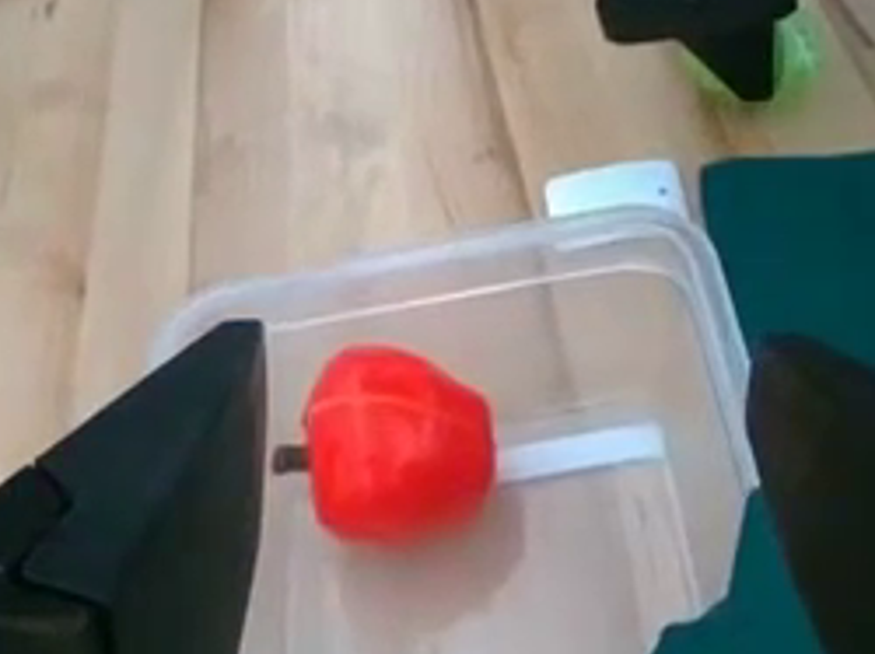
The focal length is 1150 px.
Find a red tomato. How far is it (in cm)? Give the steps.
Location: (393, 417)
Opposite edges: (306, 445), (495, 445)
Size in pixels = 495 - 306 = 189 px
Physical size ≈ 5.5 cm
Distance = focal length * physical size / size in pixels = 1150 * 5.5 / 189 = 33.5 cm
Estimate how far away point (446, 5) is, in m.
0.54
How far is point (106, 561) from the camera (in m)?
0.06
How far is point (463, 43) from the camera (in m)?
0.51
